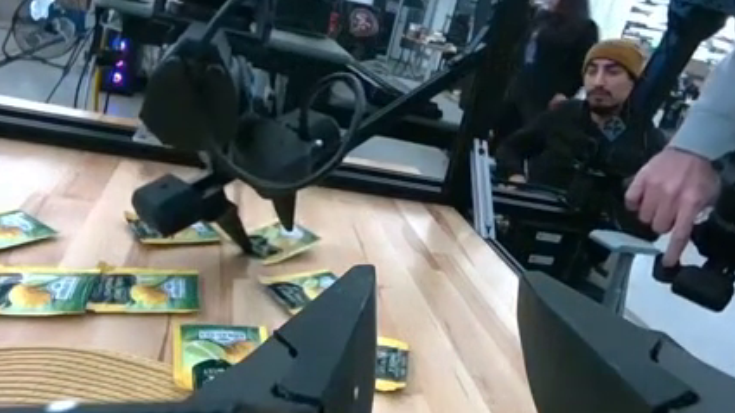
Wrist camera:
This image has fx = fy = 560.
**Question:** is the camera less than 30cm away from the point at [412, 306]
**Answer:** no

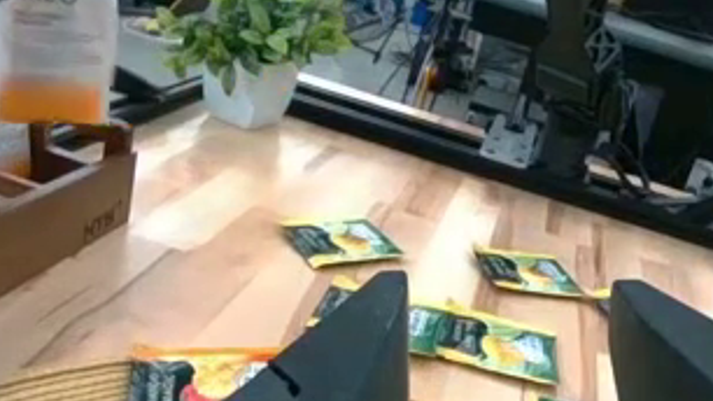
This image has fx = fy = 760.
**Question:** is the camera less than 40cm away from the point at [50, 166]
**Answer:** no

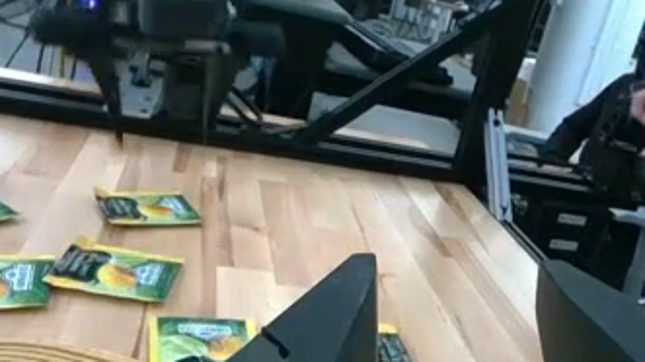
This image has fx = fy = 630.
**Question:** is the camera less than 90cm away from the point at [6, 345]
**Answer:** yes

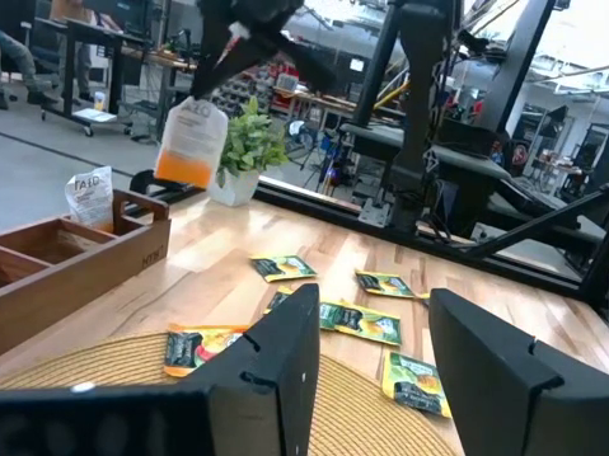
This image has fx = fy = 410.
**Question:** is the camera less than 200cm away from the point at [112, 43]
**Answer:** no

